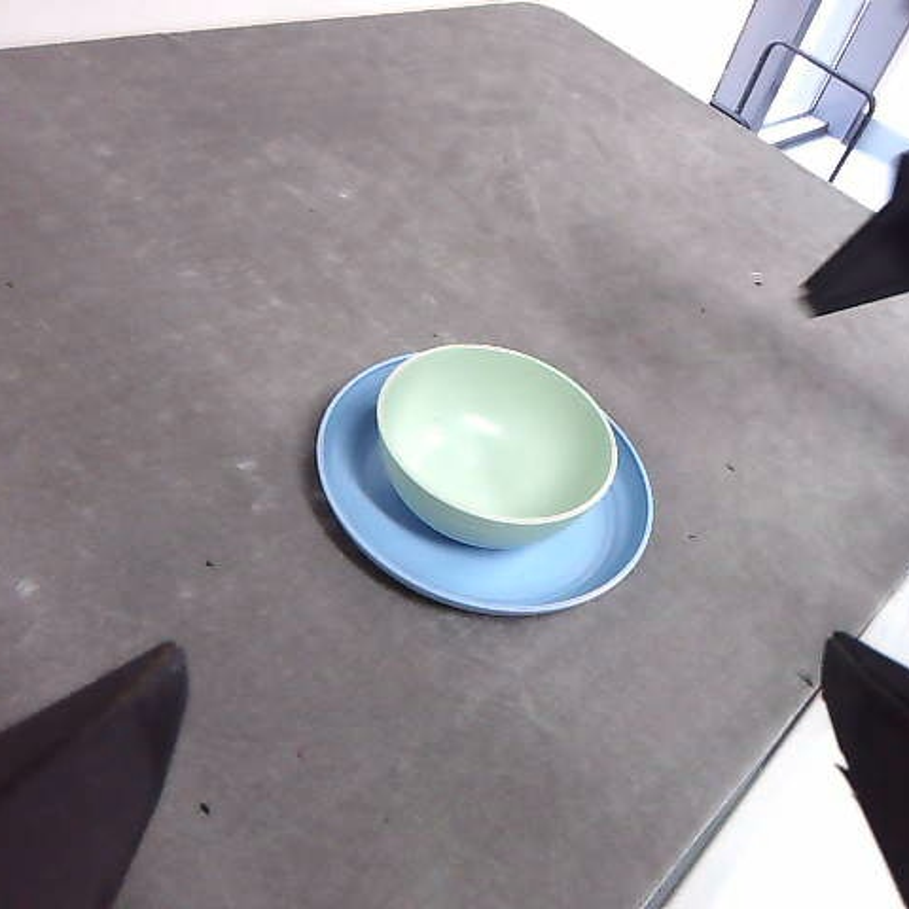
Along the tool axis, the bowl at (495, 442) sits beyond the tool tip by 41 centimeters.
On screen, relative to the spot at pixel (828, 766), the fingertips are higher.
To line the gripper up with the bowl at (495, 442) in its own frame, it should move 1 centimeter left and 11 centimeters down.
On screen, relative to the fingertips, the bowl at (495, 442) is higher.
